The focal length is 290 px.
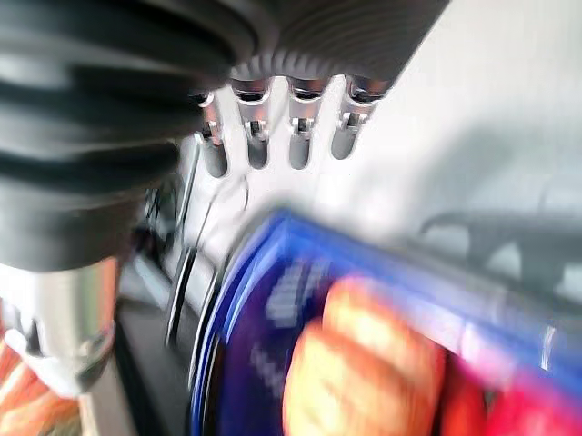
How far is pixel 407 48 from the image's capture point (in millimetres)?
80

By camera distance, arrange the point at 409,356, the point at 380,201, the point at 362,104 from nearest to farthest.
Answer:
the point at 362,104 → the point at 409,356 → the point at 380,201

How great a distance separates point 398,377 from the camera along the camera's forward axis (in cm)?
25.2

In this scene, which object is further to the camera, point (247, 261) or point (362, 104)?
point (247, 261)

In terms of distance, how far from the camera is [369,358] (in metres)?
0.260

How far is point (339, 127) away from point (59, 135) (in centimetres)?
15.3

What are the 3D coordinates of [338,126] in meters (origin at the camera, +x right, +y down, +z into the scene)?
(0.037, -0.062, 0.170)

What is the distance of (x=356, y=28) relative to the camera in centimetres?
6.9

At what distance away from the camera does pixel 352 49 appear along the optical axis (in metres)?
0.076

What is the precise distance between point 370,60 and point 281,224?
189mm

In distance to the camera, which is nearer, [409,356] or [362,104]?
[362,104]

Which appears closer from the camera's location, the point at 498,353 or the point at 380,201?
the point at 498,353

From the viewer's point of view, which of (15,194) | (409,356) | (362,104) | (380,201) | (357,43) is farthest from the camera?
(380,201)

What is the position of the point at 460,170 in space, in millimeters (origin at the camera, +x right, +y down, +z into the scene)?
(307, -103, 481)

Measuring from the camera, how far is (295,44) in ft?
0.230

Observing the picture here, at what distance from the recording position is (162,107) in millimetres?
51

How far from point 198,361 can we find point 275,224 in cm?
17.6

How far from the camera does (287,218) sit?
26.6 centimetres

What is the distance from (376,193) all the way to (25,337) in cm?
58.7

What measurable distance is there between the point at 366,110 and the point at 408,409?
0.247 metres

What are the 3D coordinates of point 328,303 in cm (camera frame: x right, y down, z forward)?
(5.6, 7.7, 30.6)

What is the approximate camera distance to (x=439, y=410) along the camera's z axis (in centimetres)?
27.1

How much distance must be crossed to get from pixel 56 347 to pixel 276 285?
27.4 cm
